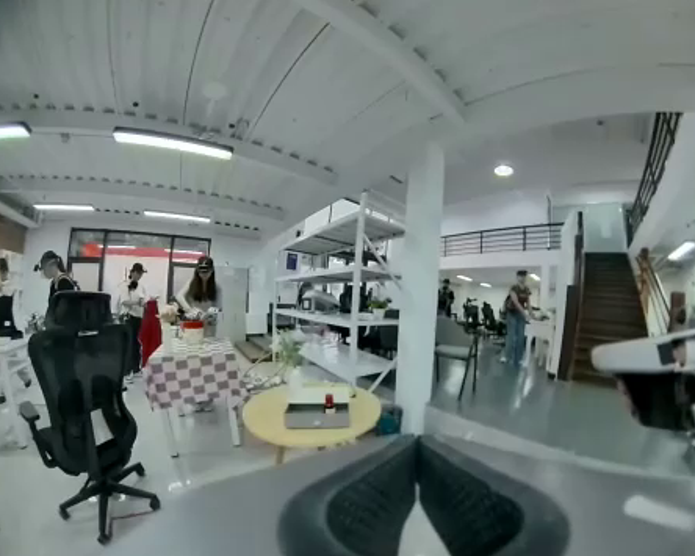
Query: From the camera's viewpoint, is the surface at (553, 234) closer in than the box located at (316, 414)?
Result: no
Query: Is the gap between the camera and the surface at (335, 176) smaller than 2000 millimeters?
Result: no
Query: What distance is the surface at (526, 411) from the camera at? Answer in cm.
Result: Roughly 144.7 centimeters.
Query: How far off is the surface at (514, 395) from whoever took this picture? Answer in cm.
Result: It's 181.0 centimeters away.
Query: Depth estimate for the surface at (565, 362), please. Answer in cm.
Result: Roughly 203.4 centimeters.
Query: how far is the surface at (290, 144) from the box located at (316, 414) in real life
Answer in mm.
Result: Around 2886 millimeters.
